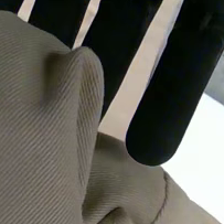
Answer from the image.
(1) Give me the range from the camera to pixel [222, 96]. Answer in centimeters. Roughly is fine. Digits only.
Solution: 67
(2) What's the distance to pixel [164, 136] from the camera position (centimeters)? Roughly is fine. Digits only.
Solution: 13
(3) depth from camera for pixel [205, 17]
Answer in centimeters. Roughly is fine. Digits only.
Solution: 13
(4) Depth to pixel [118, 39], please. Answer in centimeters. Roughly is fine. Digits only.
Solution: 14
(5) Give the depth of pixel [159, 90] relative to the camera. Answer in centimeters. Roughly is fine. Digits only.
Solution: 13
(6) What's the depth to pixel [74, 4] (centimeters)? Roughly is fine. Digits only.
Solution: 15
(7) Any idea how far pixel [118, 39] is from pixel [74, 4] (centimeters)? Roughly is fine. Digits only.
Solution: 2
